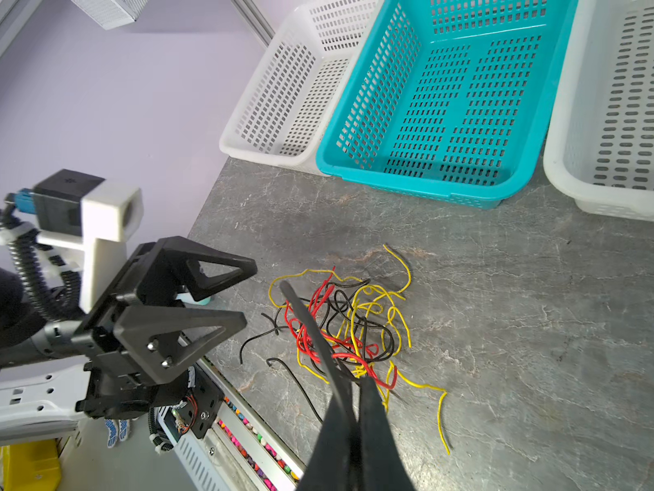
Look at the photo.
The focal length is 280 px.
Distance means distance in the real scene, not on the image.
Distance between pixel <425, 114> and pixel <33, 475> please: approx 100.0 centimetres
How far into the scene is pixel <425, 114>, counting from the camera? Roughly 42.7 centimetres from the viewpoint.
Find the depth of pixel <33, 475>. Pixel <33, 475> sits about 63.3 centimetres away.
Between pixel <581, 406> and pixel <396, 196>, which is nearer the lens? That would be pixel <581, 406>.
